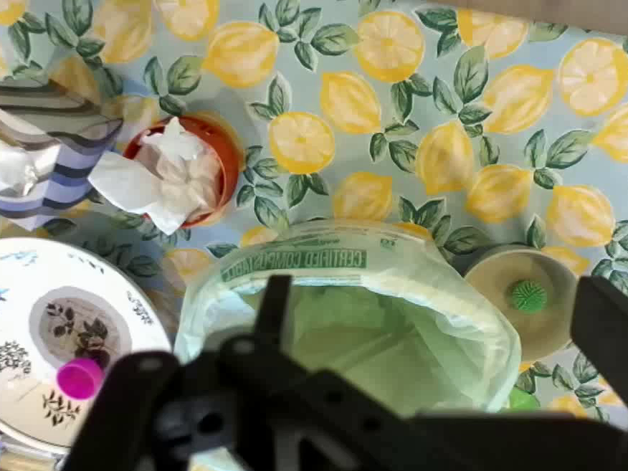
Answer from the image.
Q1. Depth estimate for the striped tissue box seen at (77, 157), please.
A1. 57.2cm or so.

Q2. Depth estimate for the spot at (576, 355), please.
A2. 66.5cm or so.

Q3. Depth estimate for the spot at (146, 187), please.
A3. 59.2cm or so.

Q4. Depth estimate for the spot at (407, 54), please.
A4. 56.8cm or so.

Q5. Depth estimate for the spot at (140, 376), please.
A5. 10.4cm or so.

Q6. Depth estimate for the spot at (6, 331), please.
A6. 76.8cm or so.

